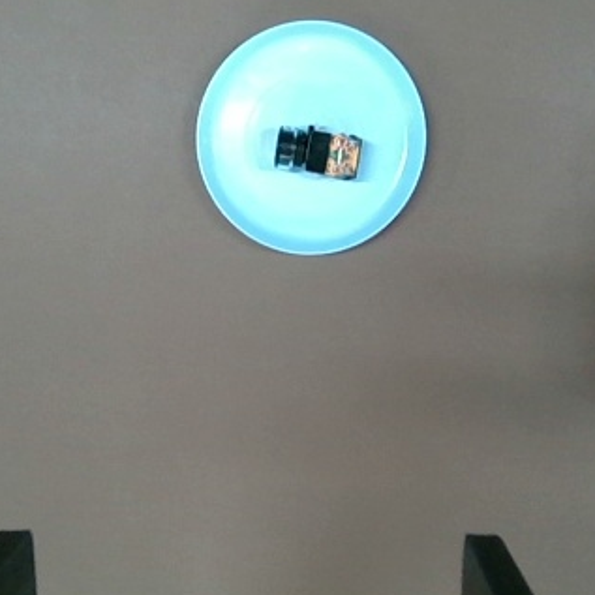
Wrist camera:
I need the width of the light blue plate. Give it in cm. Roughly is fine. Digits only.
18
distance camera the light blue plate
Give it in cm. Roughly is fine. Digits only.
59
